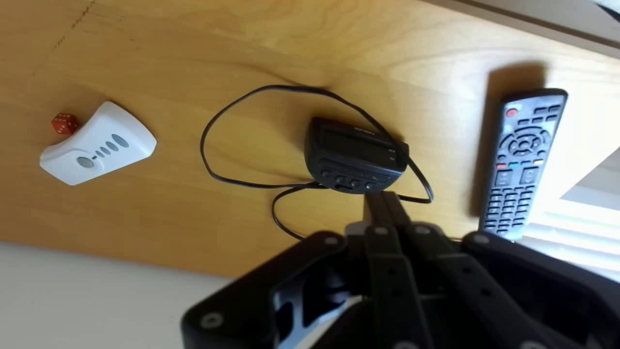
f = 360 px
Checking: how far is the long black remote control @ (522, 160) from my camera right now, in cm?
Along the camera's viewing axis, the long black remote control @ (522, 160) is 32.7 cm out.

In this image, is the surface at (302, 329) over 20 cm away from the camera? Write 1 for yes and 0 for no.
0

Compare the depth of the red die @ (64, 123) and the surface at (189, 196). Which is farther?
Comparing the red die @ (64, 123) with the surface at (189, 196), the object at greater depth is the surface at (189, 196).

